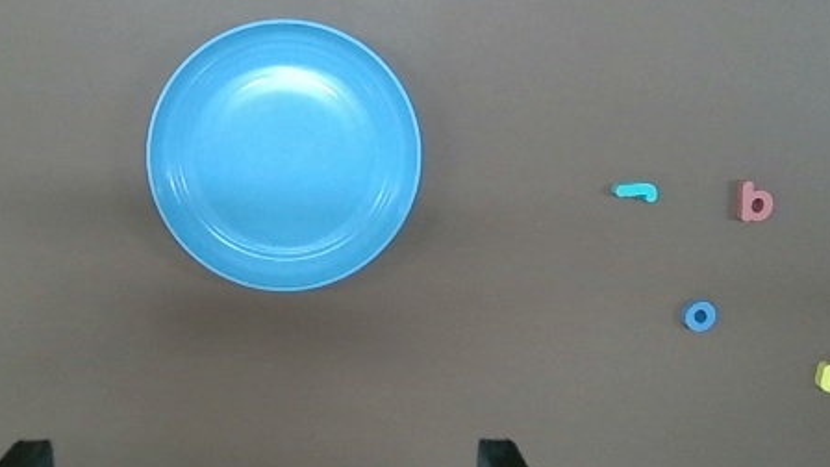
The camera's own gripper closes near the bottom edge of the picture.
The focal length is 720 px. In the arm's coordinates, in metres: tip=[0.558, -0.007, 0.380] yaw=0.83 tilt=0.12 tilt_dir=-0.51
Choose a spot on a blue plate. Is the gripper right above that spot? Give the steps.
Blue plate: at (282, 154)
Spot straight below the gripper: (285, 165)
Offset right in the image ≈ -0.002 m
Offset up in the image ≈ 0.009 m
Image right, in the arm's axes = (cos(yaw), sin(yaw)) = (cos(0.83), sin(0.83)) = (0.675, 0.738)
Image up, in the arm's axes = (-sin(yaw), cos(yaw)) = (-0.738, 0.675)
Move = offset right * image right + offset up * image up = -0.002 * (0.675, 0.738) + 0.009 * (-0.738, 0.675) = (-0.008, 0.005) m
Target = tip + move = (0.558, -0.007) + (-0.008, 0.005) = (0.550, -0.002) m
Length of the move = sqrt((-0.008)^2 + 0.005^2) = 0.009 m
Lined up (within 0.02 m)? 0.009 < 0.02, so yes
